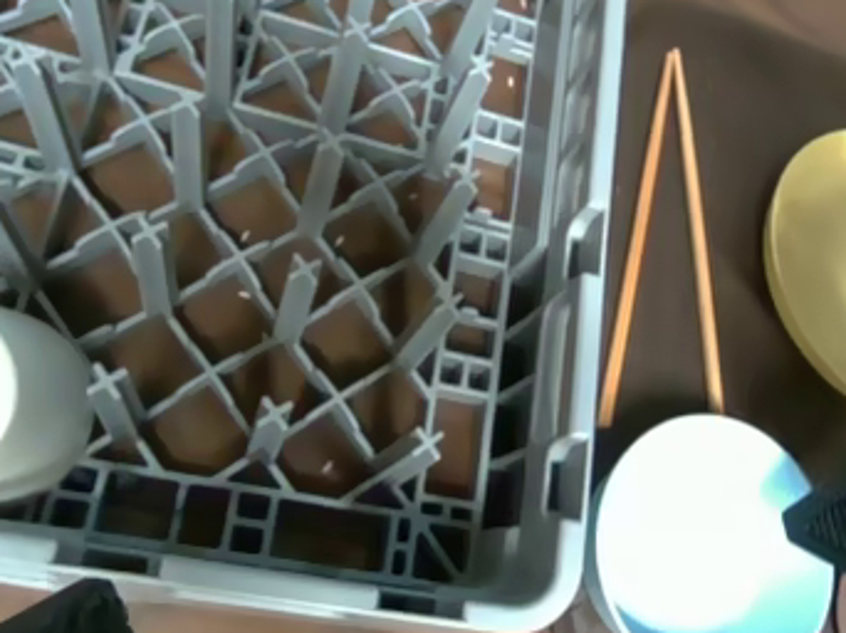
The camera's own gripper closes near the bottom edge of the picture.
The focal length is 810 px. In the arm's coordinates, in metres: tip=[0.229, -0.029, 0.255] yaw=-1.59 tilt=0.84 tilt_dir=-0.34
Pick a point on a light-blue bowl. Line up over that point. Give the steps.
Light-blue bowl: pixel (706, 483)
Going straight down, the gripper lands at: (274, 617)
Offset right in the image ≈ 0.198 m
Offset up in the image ≈ 0.065 m
Image right, in the arm's axes = (cos(yaw), sin(yaw)) = (cos(-1.59), sin(-1.59)) = (-0.019, -1.000)
Image up, in the arm's axes = (-sin(yaw), cos(yaw)) = (1.000, -0.019)
Move = offset right × image right + offset up × image up = 0.198 × (-0.019, -1.000) + 0.065 × (1.000, -0.019) = (0.061, -0.199) m
New position = tip + move = (0.229, -0.029) + (0.061, -0.199) = (0.290, -0.228) m
Distance to move = √(0.061² + (-0.199)²) = 0.208 m
Lined up already (within 0.02 m)? 0.208 ≥ 0.02, so no
